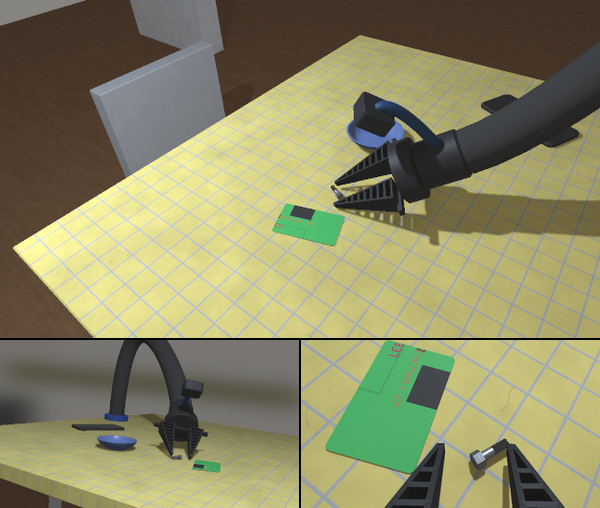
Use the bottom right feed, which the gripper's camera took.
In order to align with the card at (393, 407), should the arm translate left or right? Should be left.
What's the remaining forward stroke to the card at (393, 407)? The card at (393, 407) is 2.4 centimeters ahead.
